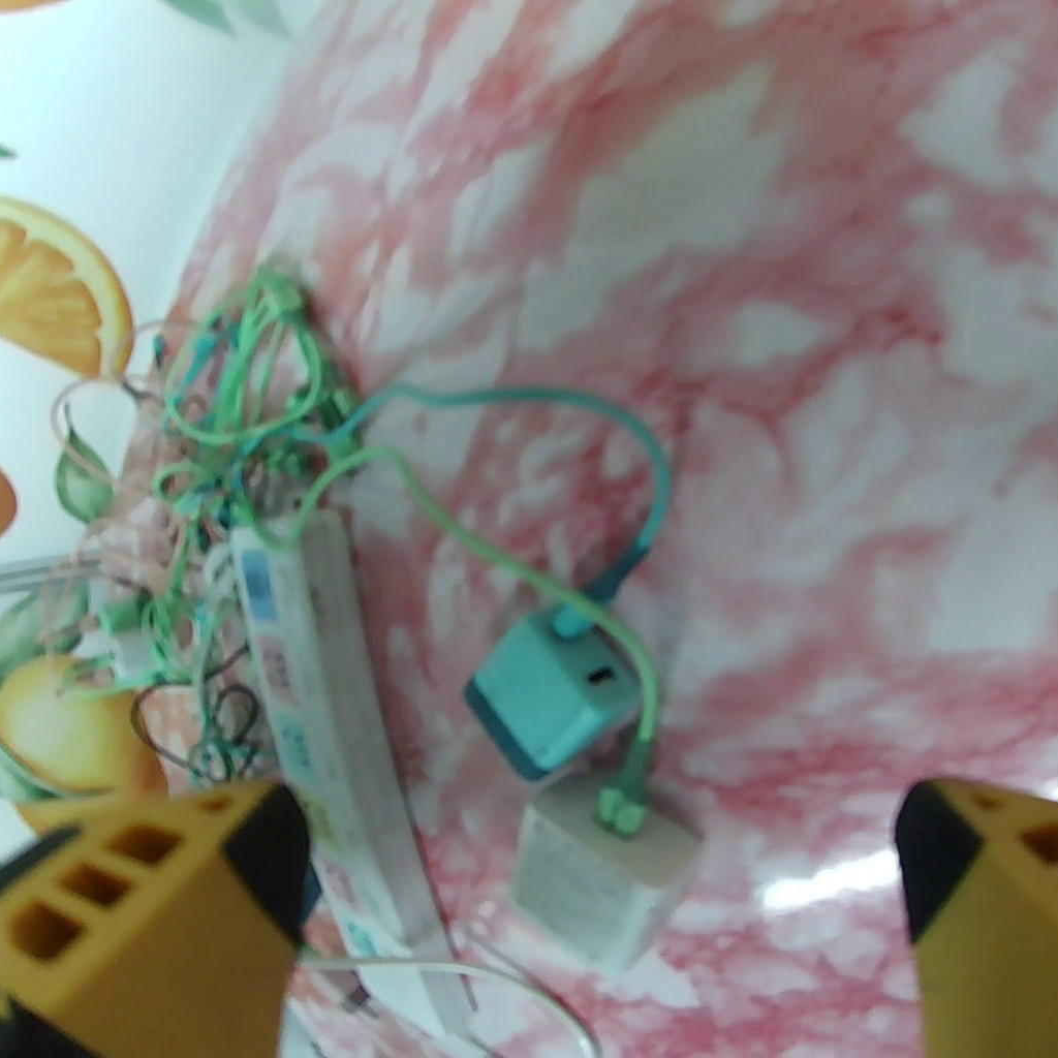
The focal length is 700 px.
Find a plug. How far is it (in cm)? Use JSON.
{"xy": [545, 695], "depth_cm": 19.6}
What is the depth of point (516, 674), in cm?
20.2
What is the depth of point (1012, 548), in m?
0.138
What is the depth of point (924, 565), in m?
0.152
